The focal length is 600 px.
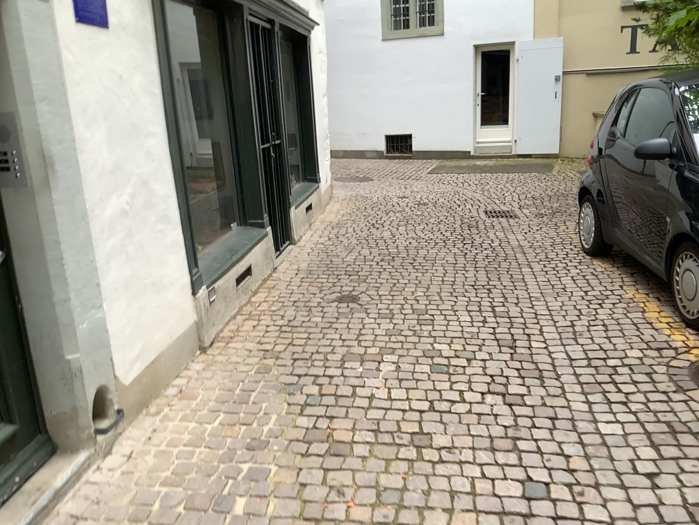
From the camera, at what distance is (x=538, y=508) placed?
7.37ft

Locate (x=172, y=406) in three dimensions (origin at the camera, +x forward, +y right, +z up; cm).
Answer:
(309, -91, -73)

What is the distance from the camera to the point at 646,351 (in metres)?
3.51

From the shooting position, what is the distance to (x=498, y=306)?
4.42 meters

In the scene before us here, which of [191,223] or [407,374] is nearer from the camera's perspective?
[407,374]

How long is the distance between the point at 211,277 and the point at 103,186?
55.0 inches

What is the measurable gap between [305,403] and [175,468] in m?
0.76

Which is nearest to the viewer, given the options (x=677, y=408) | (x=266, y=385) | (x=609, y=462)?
(x=609, y=462)

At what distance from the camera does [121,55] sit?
113 inches

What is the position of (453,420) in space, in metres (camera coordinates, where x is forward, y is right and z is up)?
(2.88, 0.50, -0.75)

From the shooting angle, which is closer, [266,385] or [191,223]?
[266,385]

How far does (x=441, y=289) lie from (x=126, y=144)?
278cm

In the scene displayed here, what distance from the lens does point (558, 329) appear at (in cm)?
393

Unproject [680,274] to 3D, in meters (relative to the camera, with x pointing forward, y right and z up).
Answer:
(3.85, 2.11, -0.08)

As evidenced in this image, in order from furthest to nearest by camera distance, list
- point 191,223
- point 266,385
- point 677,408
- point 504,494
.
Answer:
1. point 191,223
2. point 266,385
3. point 677,408
4. point 504,494

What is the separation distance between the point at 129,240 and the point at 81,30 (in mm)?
945

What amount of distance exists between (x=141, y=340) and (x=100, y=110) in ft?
3.60

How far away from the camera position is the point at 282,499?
2.34 m

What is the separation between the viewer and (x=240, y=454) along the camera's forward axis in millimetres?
2659

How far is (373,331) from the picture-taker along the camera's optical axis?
4.02 metres

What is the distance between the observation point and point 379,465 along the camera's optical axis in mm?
2543

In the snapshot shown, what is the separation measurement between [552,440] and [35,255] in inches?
90.3

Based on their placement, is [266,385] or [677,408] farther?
[266,385]
